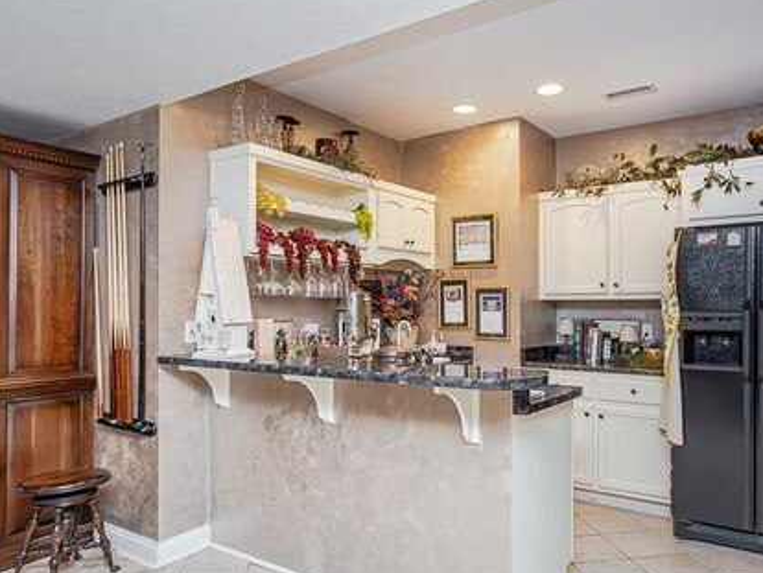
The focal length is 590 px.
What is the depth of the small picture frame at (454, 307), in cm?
452.0
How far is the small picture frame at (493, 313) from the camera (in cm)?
431.6
